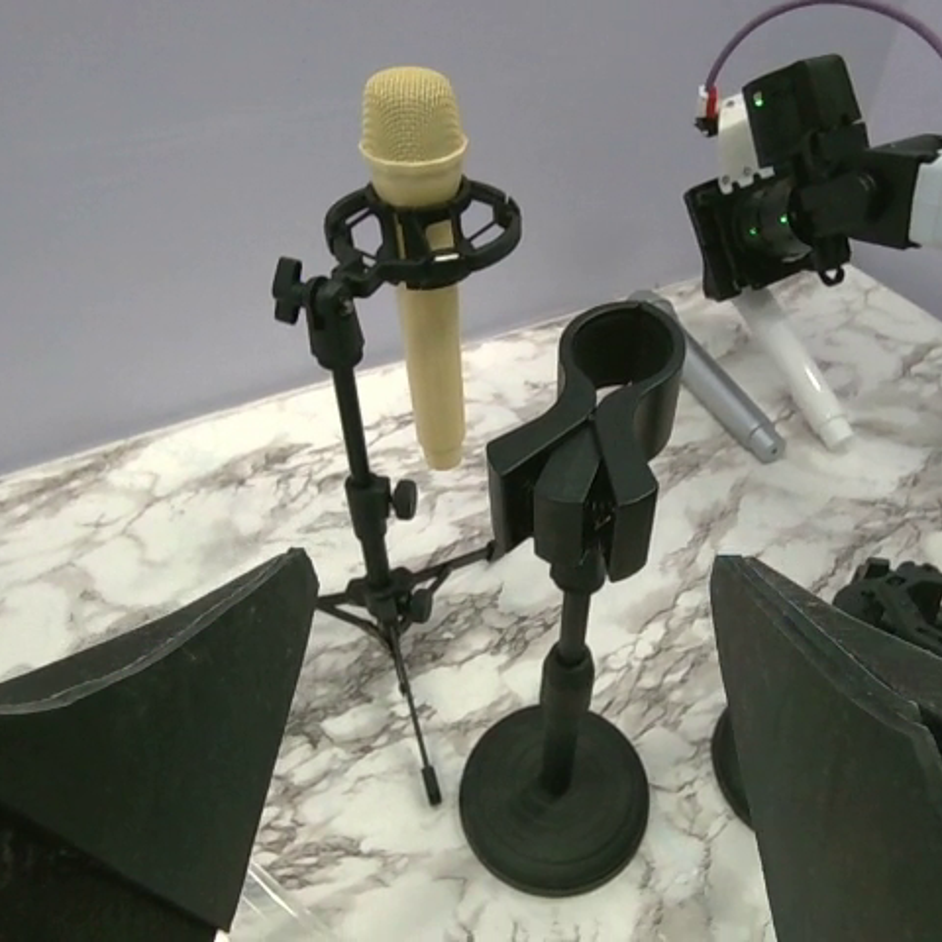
**Question:** Left or right of the gripper: the cream microphone?
**Answer:** left

**Question:** Along the direction of approach, how far does the cream microphone lie ahead of the tips? (in centimetres) Roughly is fine.
**Answer:** 25

